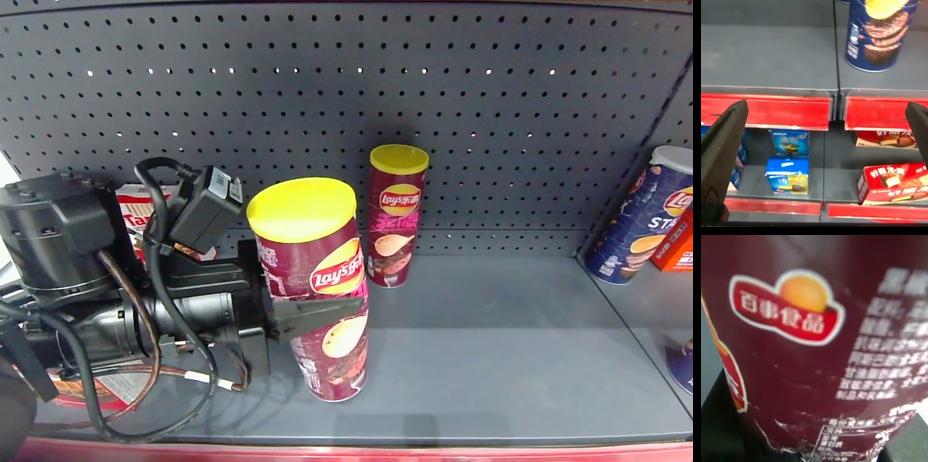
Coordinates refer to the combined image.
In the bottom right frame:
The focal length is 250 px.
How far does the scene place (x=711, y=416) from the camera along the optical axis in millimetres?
74

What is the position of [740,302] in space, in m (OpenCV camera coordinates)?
(-0.013, -0.008, 0.041)

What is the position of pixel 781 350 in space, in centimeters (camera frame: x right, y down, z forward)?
(-0.6, 0.0, 4.5)

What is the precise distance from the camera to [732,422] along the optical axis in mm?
75

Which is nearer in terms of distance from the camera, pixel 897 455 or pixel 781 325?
pixel 781 325

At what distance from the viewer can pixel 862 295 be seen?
0.037 metres

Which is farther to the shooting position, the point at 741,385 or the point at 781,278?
the point at 741,385

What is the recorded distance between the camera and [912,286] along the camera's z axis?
0.037 meters

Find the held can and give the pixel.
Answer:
[841,345]

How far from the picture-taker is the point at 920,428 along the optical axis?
8.2 cm

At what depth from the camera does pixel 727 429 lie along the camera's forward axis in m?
0.072

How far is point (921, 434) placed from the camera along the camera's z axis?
0.080m

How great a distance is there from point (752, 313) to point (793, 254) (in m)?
0.013

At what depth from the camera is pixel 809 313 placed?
39 millimetres

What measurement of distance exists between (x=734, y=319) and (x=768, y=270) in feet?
0.042
